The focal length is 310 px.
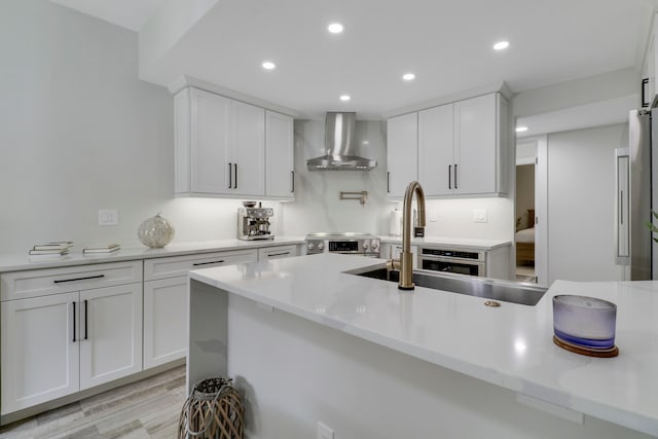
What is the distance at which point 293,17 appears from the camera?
6.38 feet

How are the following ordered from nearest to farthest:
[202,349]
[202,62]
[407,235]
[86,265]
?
[407,235] < [202,349] < [86,265] < [202,62]

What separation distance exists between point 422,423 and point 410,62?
8.14 feet

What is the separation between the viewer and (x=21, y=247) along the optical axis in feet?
7.39

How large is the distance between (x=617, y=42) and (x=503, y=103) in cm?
89

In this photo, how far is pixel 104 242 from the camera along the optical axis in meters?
2.65

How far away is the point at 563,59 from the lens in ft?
8.09

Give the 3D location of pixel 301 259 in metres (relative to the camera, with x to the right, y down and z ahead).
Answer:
(-0.17, 0.24, 1.88)

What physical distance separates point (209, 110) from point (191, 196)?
84 cm

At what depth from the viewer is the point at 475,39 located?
7.14ft

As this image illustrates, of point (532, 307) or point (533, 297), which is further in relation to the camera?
point (533, 297)

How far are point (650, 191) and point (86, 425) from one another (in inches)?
142

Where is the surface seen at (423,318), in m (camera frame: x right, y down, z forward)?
(0.26, 0.27, 0.85)

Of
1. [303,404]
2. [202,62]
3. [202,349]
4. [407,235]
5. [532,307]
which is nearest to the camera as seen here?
[532,307]

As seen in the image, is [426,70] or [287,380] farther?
[426,70]

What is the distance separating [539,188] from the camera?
4570mm

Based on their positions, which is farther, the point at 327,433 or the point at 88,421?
the point at 88,421

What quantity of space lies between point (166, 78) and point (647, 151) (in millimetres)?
3611

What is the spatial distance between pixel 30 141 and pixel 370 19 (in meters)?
2.58

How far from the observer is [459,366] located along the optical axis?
0.62 meters

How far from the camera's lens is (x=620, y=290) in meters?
1.14

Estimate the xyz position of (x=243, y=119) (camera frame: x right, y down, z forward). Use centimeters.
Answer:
(-89, -103, 323)

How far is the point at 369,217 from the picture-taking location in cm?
409
